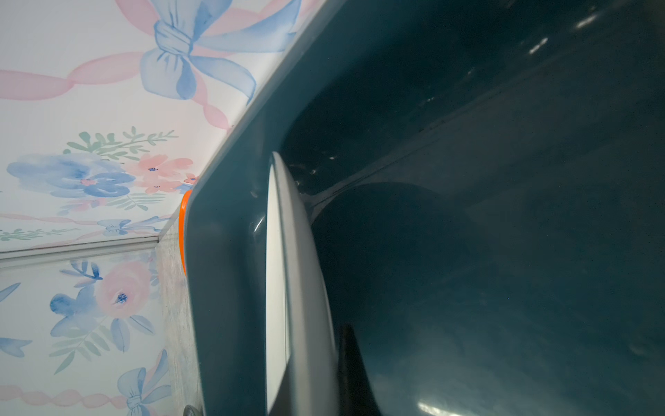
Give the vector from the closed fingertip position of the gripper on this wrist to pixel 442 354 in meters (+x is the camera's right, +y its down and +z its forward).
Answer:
(0.065, 0.021, 0.026)

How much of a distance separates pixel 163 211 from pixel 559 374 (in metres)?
0.660

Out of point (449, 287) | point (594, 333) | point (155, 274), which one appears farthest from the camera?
point (155, 274)

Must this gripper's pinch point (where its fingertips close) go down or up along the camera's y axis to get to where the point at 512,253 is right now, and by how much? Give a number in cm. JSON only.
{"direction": "up", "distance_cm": 3.2}

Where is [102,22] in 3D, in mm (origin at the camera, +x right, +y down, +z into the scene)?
(-167, -135, 181)

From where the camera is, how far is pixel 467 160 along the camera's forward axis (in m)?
0.110

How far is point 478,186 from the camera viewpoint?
0.107 m

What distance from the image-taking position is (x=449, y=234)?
117 millimetres

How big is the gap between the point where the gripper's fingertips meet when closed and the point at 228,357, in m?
0.150

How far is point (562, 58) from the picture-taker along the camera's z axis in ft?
0.281

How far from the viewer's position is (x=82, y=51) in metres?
0.198

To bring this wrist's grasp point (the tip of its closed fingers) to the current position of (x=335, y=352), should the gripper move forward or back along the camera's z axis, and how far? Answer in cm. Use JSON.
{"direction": "back", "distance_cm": 2.4}

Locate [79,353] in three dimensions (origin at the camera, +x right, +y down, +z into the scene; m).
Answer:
(-0.602, 0.343, 0.586)

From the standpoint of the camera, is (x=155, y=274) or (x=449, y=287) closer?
(x=449, y=287)

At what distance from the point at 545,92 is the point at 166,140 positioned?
0.384m

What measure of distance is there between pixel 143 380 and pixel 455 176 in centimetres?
89.0

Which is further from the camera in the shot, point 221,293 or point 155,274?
point 155,274

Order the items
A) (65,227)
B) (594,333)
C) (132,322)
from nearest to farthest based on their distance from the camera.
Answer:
(594,333) → (65,227) → (132,322)

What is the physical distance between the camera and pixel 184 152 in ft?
1.180

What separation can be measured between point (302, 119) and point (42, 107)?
300 millimetres

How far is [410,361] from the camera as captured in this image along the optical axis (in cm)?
13.4

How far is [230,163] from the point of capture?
0.495ft

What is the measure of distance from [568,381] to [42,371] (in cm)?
91.7

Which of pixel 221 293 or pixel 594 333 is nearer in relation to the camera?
pixel 594 333

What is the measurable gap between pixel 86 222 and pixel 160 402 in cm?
50.0

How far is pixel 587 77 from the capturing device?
0.269 feet

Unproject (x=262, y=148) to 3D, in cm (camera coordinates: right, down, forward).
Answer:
(-3.3, -3.3, 13.9)
